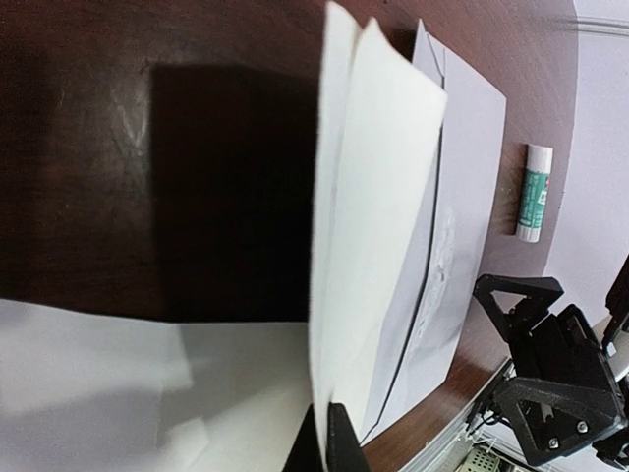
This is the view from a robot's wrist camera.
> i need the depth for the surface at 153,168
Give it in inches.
2.5 in
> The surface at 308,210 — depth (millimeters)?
97 mm
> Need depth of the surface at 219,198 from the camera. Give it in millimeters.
77 mm
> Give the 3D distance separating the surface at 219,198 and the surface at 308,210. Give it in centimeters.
2.9 cm
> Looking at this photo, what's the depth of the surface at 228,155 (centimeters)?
7.5 cm
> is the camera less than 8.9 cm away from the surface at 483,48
no
